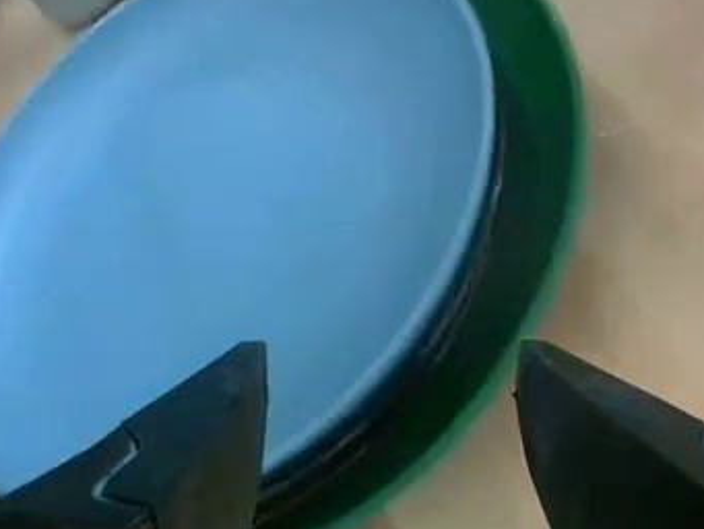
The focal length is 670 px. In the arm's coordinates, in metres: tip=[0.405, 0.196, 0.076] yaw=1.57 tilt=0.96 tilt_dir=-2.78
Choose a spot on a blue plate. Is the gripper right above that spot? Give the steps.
Blue plate: pixel (224, 197)
Spot straight below the gripper: (542, 467)
Error right in the image ≈ -0.085 m
Error up in the image ≈ 0.089 m
Image right, in the arm's axes = (cos(yaw), sin(yaw)) = (cos(1.57), sin(1.57)) = (0.001, 1.000)
Image up, in the arm's axes = (-sin(yaw), cos(yaw)) = (-1.000, 0.001)
Move = error right × image right + error up × image up = -0.085 × (0.001, 1.000) + 0.089 × (-1.000, 0.001) = (-0.089, -0.085) m
New position = tip + move = (0.405, 0.196) + (-0.089, -0.085) = (0.316, 0.111) m
Distance to move = √((-0.089)² + (-0.085)²) = 0.123 m
Lined up (within 0.02 m)? 0.123 ≥ 0.02, so no
